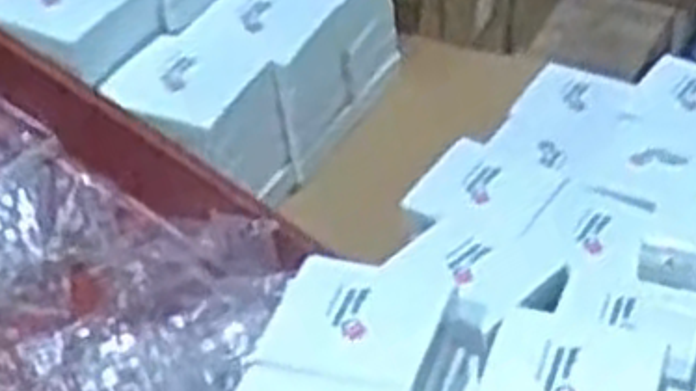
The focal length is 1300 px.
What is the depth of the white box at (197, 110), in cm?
86.4
